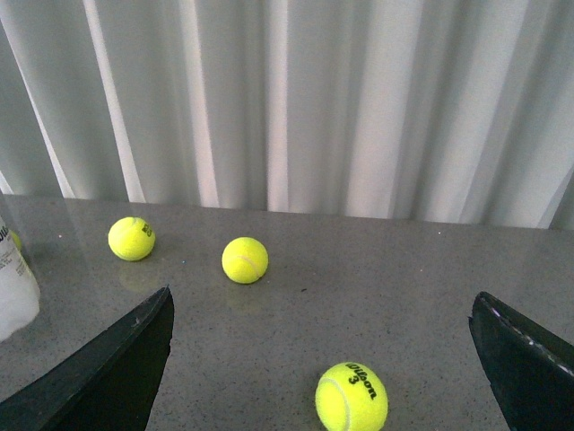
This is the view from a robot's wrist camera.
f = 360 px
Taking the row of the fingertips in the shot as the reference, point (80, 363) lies below it.
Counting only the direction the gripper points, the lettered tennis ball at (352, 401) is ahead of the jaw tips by 11cm.
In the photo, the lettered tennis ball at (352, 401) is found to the right of the gripper.
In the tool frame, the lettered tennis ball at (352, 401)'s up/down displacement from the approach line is 22cm down.
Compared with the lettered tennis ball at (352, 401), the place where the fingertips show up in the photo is higher.
